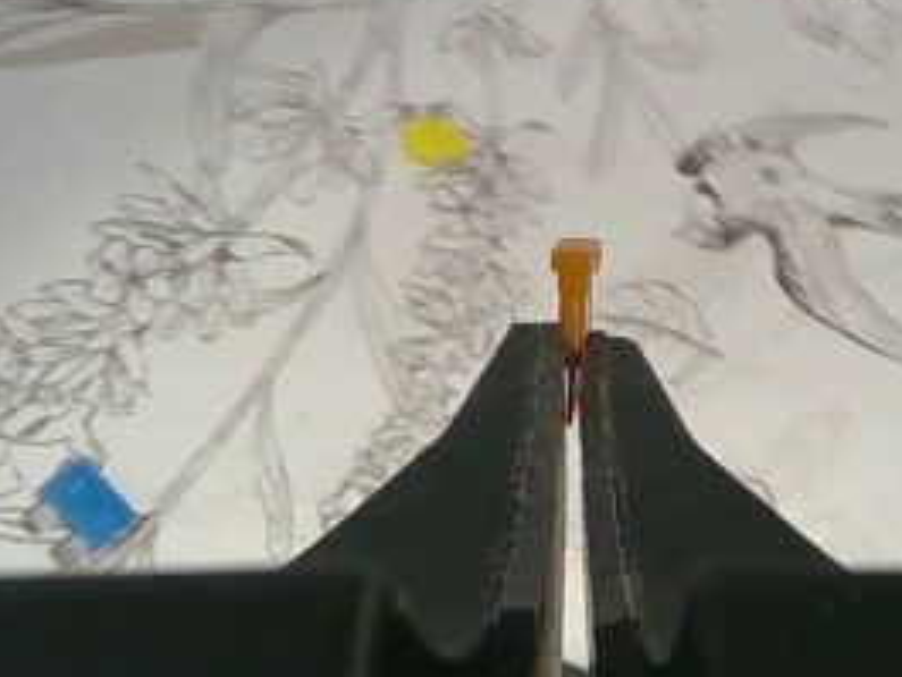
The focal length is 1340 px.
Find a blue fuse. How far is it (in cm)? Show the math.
Location: (79, 491)
Edges: (52, 478), (108, 547)
Apparent size = √((108 - 52)² + (547 - 478)²) = 89 px
Actual size ≈ 2.0 cm
Depth = focal length · actual size / apparent size = 1340 · 2.0 / 89 = 30.1 cm
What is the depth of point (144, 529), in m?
0.31
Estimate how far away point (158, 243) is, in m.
0.34
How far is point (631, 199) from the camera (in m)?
0.43
